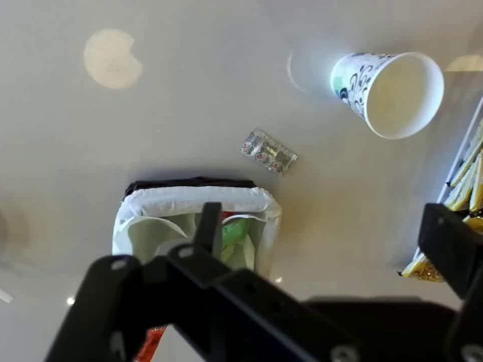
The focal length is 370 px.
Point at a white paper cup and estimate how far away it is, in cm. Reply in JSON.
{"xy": [388, 84], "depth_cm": 42.8}
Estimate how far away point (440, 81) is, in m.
0.384
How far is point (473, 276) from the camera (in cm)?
12.5
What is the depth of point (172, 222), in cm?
39.0
